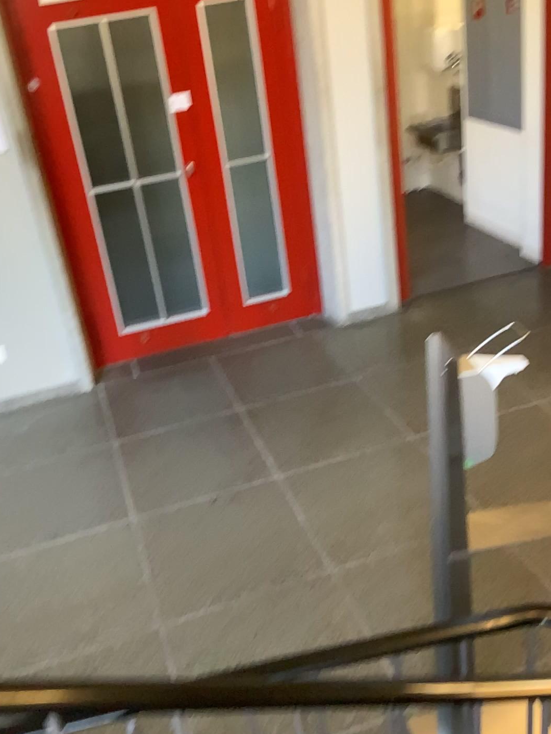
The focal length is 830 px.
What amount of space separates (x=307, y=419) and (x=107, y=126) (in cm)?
194

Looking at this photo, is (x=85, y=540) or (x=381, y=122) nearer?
(x=85, y=540)

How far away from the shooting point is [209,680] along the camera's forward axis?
44.8 inches

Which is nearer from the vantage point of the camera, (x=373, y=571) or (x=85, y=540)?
(x=373, y=571)

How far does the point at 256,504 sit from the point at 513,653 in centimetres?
127

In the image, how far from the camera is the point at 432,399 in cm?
195

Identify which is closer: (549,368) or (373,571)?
(373,571)

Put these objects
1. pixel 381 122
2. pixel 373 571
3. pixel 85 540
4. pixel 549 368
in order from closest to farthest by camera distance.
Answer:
1. pixel 373 571
2. pixel 85 540
3. pixel 549 368
4. pixel 381 122

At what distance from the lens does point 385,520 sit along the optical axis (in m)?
3.42

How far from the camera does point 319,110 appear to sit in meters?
4.64

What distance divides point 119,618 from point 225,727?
774 millimetres

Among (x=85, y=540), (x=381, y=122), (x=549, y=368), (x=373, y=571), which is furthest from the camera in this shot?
(x=381, y=122)

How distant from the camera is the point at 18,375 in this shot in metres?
4.72

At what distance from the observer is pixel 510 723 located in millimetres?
2316

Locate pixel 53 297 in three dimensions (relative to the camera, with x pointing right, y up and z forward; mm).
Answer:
(-1236, 384, 4609)

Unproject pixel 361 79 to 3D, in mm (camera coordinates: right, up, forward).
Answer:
(482, 1602, 4585)

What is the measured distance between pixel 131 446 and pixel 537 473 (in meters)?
1.95

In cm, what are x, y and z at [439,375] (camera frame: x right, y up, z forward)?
(38, -2, 192)

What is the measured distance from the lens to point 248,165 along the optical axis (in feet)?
15.9

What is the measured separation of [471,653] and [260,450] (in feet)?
5.15

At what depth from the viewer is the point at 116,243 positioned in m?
4.82

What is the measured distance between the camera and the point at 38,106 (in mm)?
4270

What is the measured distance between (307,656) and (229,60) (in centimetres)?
398
